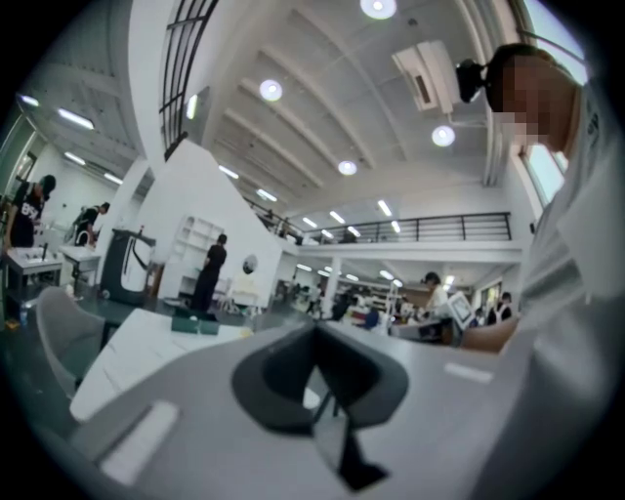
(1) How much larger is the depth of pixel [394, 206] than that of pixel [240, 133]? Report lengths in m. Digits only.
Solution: 1.50
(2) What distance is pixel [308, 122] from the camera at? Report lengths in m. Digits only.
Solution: 4.23
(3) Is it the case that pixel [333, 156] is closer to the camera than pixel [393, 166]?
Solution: No.
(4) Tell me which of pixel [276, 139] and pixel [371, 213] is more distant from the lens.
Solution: pixel [371, 213]
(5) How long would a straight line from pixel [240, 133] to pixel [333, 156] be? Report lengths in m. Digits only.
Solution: 4.03
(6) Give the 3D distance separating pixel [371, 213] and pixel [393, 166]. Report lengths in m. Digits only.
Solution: 2.90
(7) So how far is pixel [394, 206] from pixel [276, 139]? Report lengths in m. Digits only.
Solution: 5.98
